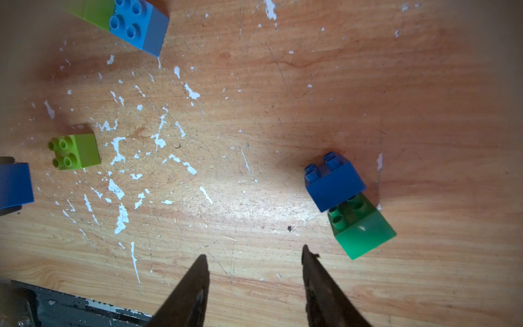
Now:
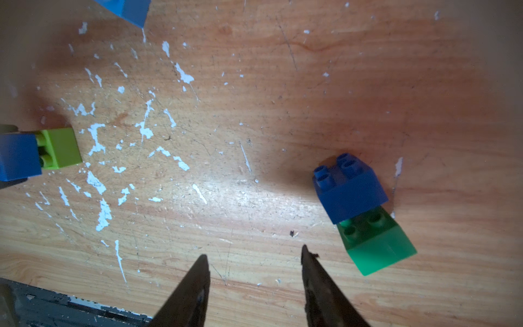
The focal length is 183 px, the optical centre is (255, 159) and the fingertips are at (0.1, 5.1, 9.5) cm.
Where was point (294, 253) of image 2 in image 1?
[292, 247]
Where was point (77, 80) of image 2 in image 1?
[103, 101]
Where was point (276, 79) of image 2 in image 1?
[268, 91]
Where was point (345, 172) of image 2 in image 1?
[328, 165]
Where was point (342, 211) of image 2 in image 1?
[327, 200]
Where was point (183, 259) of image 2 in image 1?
[192, 258]
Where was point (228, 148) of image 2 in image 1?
[230, 153]
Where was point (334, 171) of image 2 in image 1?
[321, 167]
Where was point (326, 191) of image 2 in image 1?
[313, 183]
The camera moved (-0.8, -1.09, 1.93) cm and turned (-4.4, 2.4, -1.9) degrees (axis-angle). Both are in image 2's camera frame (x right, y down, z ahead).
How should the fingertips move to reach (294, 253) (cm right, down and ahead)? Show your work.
Same point in image 1: (292, 247)
Lens distortion: small
Without the rotation = (292, 247) rotated by (4.4, -2.4, 1.9) degrees = (280, 231)
Disparity in y = 231 − 253 = -22 px
Pixels from centre = 231 − 159 = 72 px
Depth = (focal length × move down − pixels from centre × move ahead) ÷ disparity = (183 × (-1.09) − 72 × 1.93) ÷ (-22) = (-199.47 − 138.96) ÷ (-22) = -338.43 ÷ (-22) = 15.4 cm
Right of the camera ≈ 3.2 cm
Down from the camera ≈ 7.4 cm
From the fingertips = (right, down, depth) − fingertips = (3.2, 7.4, 15.4) − (0.1, 5.1, 9.5) = (3.1, 2.3, 5.9) cm
Would the fingertips close on that exact spot? no
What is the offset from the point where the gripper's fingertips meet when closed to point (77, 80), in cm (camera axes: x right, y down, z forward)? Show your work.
Same point in image 1: (103, 101)
Lens distortion: small, but non-square pixels can throw off triangulation
Depth ≈ 15.6 cm
Right of the camera ≈ -15.3 cm
Down from the camera ≈ -6.3 cm
From the fingertips = (right, down, depth) − fingertips = (-15.3, -6.3, 15.6) − (0.1, 5.1, 9.5) = (-15.4, -11.4, 6.1) cm
Would the fingertips close on that exact spot? no
